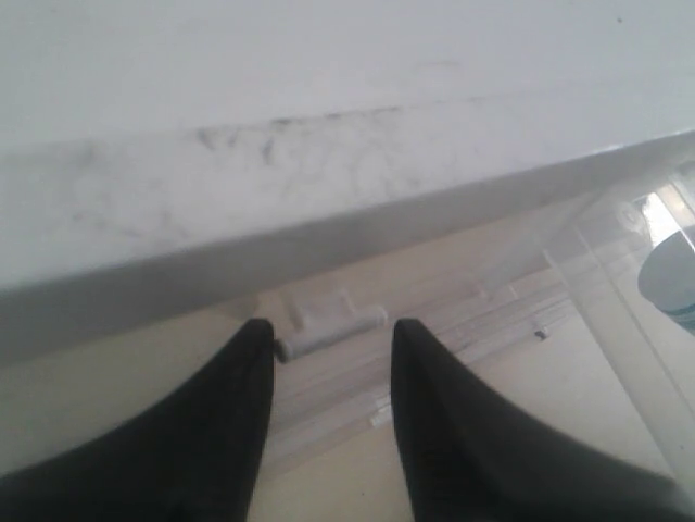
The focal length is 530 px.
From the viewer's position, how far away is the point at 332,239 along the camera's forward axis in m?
0.08

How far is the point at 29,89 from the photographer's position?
2.85 inches

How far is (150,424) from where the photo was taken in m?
0.07

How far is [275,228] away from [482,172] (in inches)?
1.59

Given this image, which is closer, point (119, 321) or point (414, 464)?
point (119, 321)

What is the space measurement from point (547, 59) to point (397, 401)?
0.09 m

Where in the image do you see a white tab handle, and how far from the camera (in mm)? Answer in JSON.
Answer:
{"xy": [325, 325], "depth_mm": 121}

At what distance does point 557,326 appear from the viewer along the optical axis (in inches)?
16.07

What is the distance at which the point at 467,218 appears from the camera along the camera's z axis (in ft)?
0.34

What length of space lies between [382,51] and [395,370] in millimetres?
71

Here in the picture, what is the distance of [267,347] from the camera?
0.382 feet

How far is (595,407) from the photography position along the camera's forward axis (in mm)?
378

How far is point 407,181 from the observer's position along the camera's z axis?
0.08 m

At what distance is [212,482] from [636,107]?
122 millimetres

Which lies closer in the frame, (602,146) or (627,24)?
(602,146)

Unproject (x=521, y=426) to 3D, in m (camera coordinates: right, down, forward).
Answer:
(0.024, 0.026, 0.074)

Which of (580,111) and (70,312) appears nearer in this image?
(70,312)

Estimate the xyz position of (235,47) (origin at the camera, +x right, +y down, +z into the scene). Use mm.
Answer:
(-19, -33, 93)
